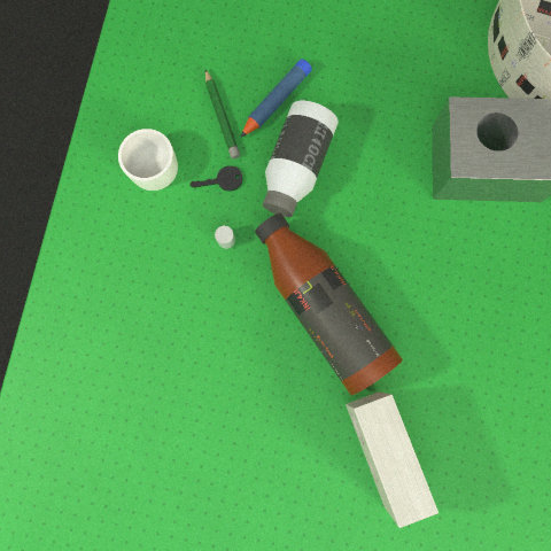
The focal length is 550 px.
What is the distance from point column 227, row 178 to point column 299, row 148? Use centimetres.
8.3 centimeters
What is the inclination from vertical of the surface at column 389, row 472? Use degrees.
90 deg
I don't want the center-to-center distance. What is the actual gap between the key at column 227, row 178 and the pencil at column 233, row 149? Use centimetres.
0.7 centimeters
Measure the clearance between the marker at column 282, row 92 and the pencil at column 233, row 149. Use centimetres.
0.6 centimeters
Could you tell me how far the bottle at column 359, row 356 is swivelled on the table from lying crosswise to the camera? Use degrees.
56 deg
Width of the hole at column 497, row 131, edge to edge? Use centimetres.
3.6 centimeters
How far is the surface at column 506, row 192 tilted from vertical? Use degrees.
0 deg
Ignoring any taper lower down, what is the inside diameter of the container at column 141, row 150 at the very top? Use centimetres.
4.6 centimeters
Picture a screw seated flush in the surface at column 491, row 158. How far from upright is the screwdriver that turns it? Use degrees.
0 deg
